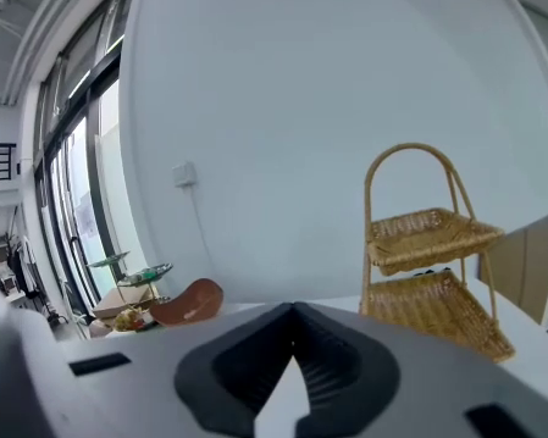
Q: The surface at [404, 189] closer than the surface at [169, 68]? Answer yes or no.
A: yes
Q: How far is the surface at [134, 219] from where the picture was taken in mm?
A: 788mm
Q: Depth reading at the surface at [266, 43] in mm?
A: 524mm
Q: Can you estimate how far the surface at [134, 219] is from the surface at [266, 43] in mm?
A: 938mm
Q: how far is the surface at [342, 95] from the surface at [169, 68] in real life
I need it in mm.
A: 764mm
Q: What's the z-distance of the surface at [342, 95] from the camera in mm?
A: 500mm
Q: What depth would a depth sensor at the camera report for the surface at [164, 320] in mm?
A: 484mm
